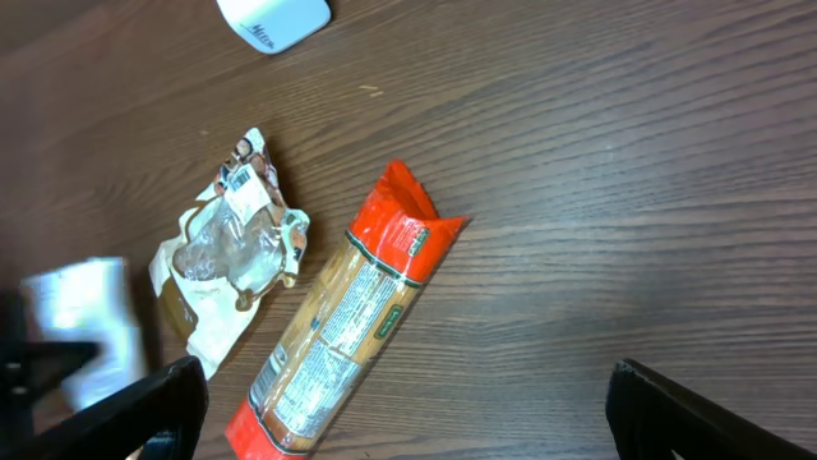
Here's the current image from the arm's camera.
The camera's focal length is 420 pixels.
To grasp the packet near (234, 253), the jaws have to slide left.
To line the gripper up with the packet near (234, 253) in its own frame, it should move 0.167m to the left and 0.117m down.
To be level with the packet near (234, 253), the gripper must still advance 0.281m.
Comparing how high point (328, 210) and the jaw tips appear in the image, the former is higher.
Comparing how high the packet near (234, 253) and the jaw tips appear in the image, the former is higher.
